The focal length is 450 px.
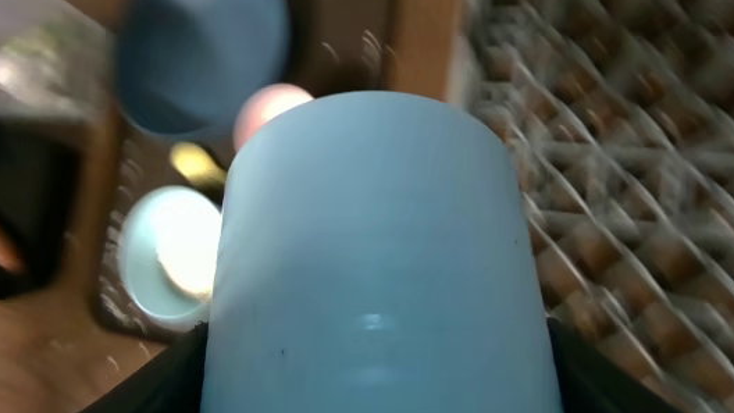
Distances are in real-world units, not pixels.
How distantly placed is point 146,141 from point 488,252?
0.493 m

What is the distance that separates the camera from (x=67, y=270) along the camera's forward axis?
510 mm

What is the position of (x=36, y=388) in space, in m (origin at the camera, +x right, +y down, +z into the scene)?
(-0.370, 0.204, 0.507)

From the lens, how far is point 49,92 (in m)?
0.464

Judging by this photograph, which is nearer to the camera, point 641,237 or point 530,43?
point 641,237

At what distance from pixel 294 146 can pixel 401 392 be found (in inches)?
1.89

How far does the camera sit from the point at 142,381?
0.069 m

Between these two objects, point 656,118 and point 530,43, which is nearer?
point 656,118

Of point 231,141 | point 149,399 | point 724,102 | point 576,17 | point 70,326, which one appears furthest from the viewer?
point 70,326

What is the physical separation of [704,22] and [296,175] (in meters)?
0.387

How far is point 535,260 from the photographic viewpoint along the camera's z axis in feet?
1.177

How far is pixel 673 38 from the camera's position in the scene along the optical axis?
33.8 centimetres

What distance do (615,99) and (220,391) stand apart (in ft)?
1.206

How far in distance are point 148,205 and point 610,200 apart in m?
0.402

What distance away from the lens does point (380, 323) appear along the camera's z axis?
0.228ft

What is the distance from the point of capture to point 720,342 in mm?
315

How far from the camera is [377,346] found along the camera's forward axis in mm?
68

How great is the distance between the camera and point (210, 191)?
0.459 m

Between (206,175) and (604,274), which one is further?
(206,175)

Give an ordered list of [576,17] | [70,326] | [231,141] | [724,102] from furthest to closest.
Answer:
[70,326] → [231,141] → [576,17] → [724,102]

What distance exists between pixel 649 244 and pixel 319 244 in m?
0.338

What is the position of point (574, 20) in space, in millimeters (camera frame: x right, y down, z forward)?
(170, -152, 362)

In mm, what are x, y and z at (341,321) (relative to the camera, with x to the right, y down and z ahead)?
(-4, 18, 70)
